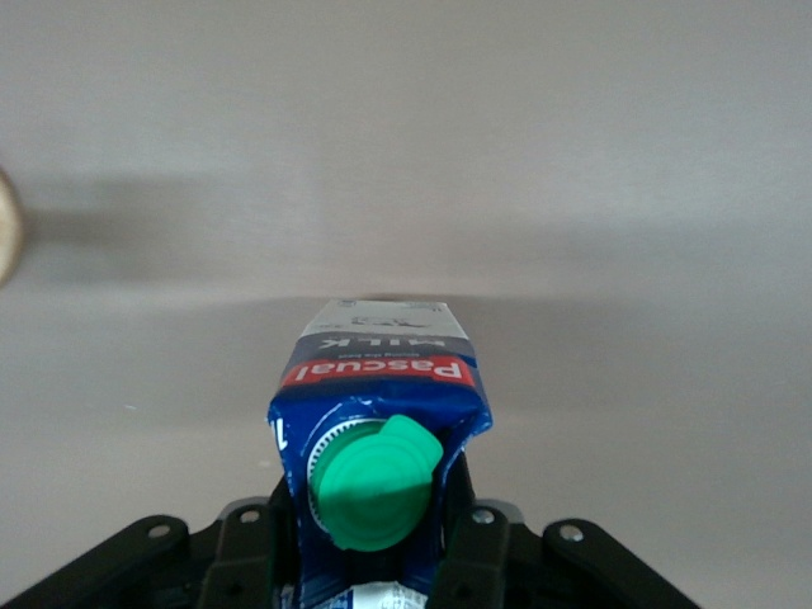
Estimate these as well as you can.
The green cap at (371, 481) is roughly 0.03 m across.
